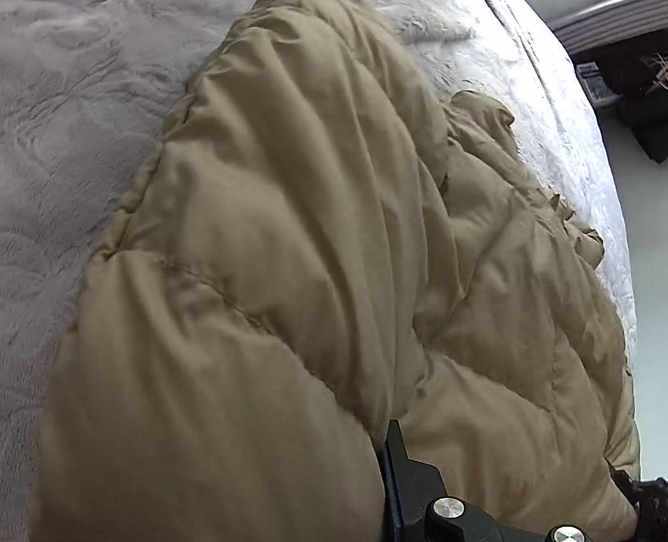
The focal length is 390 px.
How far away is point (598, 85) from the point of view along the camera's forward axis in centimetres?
145.4

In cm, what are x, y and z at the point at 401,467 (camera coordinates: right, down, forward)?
(1.6, 4.7, 8.5)

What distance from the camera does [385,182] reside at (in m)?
0.113

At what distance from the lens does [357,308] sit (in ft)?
0.280

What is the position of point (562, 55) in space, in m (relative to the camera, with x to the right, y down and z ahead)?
(0.817, -0.837, 1.131)

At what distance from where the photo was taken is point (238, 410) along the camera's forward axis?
2.43 inches

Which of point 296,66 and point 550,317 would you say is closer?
point 296,66

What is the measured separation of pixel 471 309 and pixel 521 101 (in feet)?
1.917

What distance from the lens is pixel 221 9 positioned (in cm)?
20.7

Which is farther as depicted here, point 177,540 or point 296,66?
point 296,66

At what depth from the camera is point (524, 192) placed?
0.213 metres

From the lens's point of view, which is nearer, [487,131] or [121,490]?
[121,490]

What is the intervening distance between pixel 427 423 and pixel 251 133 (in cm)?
10.4

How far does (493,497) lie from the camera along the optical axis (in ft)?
0.430

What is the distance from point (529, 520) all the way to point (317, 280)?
0.543 feet

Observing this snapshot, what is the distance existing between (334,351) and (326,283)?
0.014 metres

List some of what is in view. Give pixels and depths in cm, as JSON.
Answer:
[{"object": "large tan puffer jacket", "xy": [316, 277], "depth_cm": 8.2}]

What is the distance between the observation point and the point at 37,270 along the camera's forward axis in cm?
11.0
